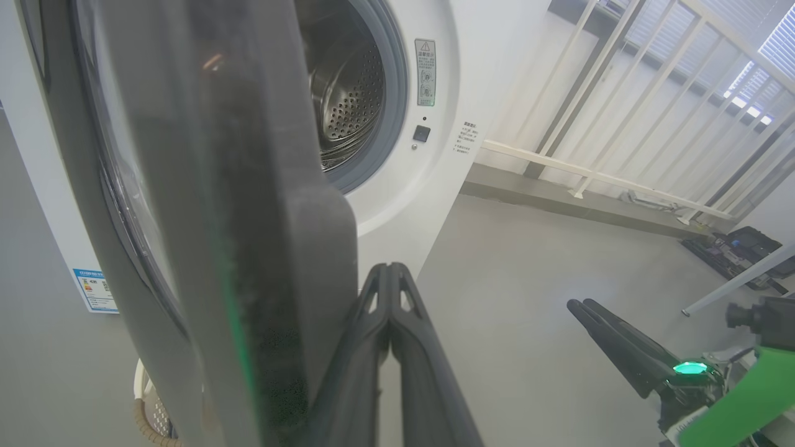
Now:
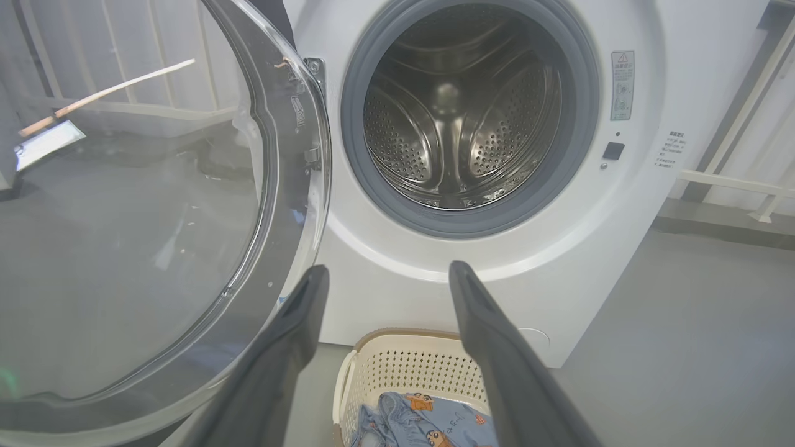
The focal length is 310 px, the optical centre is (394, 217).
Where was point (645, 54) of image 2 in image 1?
[444, 47]
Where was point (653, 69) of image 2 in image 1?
[451, 62]
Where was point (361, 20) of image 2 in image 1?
out of view
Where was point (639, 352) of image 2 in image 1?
[460, 303]
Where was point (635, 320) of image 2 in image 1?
[463, 276]
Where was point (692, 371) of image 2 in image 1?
[498, 316]
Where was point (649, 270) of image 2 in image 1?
[485, 234]
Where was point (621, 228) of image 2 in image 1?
[429, 202]
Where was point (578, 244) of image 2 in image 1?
[395, 215]
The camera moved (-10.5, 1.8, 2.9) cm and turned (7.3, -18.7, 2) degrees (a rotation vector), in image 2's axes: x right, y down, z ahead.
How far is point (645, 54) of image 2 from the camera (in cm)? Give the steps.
Match in image 1: (444, 47)
Lens distortion: too large to triangulate
Depth by eye: about 32.9 cm
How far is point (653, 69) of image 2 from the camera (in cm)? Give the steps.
Match in image 1: (451, 62)
Lens distortion: too large to triangulate
Depth by eye: about 33.3 cm
